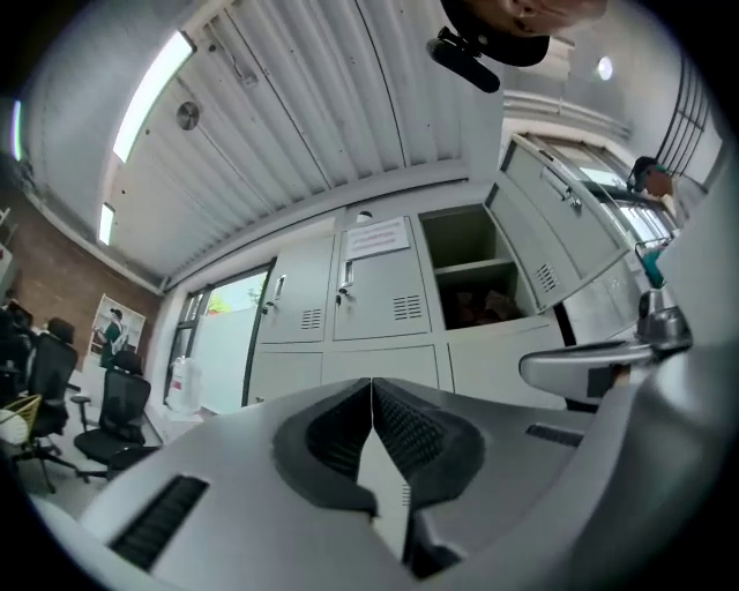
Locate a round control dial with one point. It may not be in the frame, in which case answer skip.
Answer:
skip
What's the 3D distance the spot at (x=517, y=304) to the spot at (x=434, y=234)? A rough figure will do.
Answer:
About 39 cm apart.
From the camera, how far is the grey lockers seen at (x=381, y=289)? A rough figure will do. It may not be in the frame, in which case answer skip.
Answer:
Looks like 49 cm.
